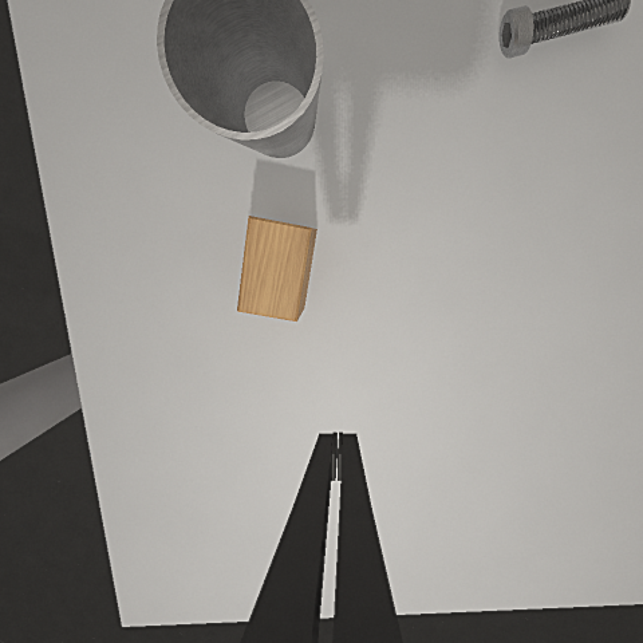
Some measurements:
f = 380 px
in gripper frame, up/down to the cup? Round it. Write numbers in words.
Eighteen centimetres up
The gripper needs to line up with the block; what side-to-side move does that take? Round it. Write numbers in words.
Four centimetres to the left
Follow the gripper's pointing line: does it get within 5 centimetres of the surface at column 476, row 425? Yes or no?
No
Give the vertical distance between the gripper's pointing direction and the bolt in the hand-mounted camera view. Round it. Write numbers in words.
Twenty-one centimetres up
Current distance from fingertips to the surface at column 539, row 283? Round it. Write numbers in words.
Twenty-one centimetres
gap between jaw tips and the surface at column 604, row 277? Round it. Write numbers in words.
Twenty-four centimetres
